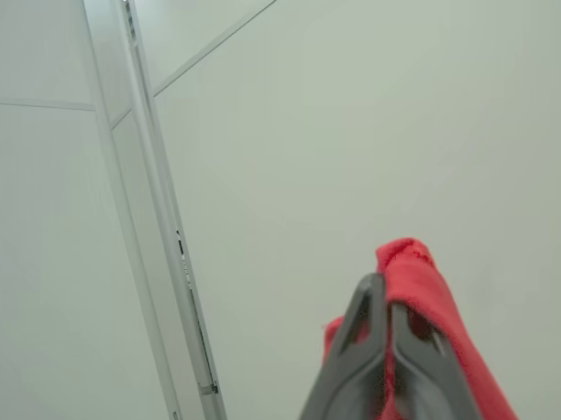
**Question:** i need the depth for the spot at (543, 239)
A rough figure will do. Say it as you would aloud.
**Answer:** fifty-seven centimetres

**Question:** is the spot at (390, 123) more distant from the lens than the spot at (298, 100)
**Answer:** no

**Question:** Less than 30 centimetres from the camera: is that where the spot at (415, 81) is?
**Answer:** no

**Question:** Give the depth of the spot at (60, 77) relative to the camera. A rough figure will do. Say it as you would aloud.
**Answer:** one hundred nineteen centimetres

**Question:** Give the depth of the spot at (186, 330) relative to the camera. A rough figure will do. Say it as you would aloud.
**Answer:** one hundred eighteen centimetres

